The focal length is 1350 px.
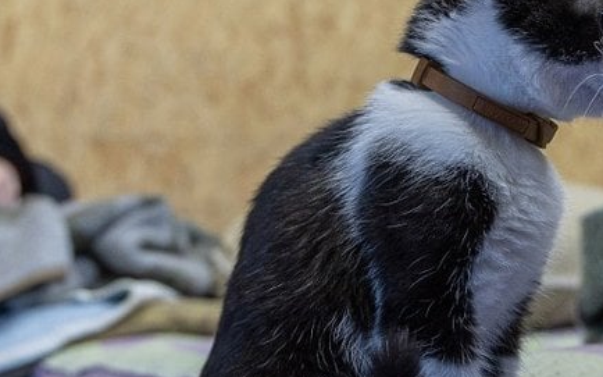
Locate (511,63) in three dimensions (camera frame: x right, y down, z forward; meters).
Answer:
(0.13, -0.08, 0.85)

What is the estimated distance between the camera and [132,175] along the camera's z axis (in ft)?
9.16

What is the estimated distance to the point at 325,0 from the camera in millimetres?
2892

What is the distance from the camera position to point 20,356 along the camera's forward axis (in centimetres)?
174

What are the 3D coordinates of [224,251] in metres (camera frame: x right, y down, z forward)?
(-0.13, 0.11, 2.29)

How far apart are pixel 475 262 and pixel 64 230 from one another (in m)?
1.18

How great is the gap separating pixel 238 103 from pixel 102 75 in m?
0.30

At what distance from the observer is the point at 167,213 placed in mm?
2171

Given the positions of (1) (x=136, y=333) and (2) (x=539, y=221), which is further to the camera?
(1) (x=136, y=333)

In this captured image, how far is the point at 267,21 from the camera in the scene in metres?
2.86

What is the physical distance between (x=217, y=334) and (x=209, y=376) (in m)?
0.03

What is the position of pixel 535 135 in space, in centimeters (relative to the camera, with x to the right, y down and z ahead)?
(15, -3, 88)

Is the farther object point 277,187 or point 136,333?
point 136,333

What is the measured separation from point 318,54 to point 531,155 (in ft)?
6.68

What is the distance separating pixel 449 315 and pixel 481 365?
0.05 m

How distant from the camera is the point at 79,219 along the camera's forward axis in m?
2.08

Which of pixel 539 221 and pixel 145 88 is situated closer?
pixel 539 221

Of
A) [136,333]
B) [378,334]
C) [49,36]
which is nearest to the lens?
[378,334]

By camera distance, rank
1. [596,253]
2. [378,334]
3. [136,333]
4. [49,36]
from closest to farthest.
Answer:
[378,334], [596,253], [136,333], [49,36]

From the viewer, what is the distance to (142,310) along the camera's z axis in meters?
1.91

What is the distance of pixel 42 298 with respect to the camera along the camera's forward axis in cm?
190

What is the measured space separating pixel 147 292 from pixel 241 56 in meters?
1.02

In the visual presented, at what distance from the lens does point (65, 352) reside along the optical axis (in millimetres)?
1763
